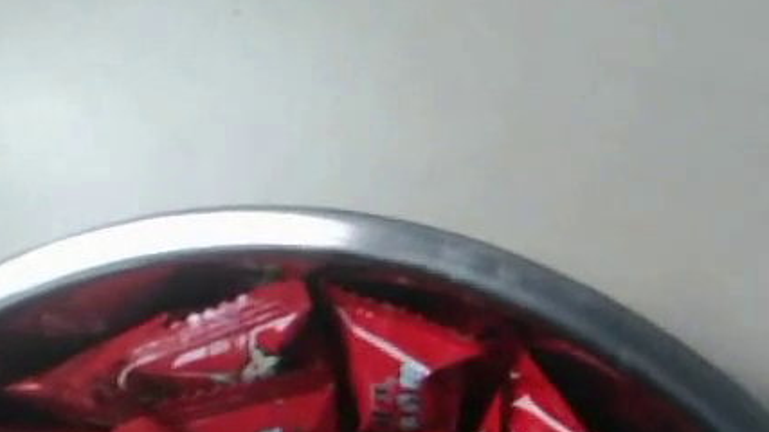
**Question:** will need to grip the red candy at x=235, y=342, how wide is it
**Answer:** 1.4cm

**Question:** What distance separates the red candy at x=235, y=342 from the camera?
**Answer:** 14.5cm

